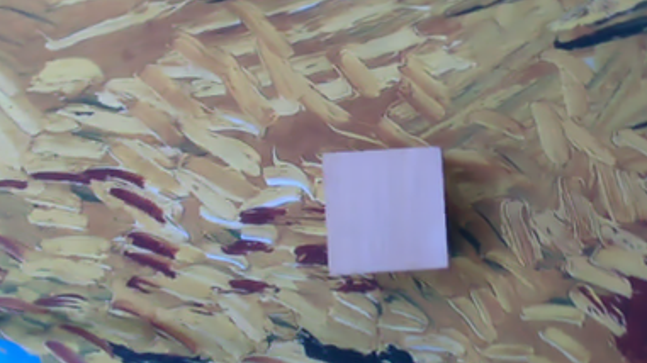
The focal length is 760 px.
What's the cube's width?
roughly 5.7 cm
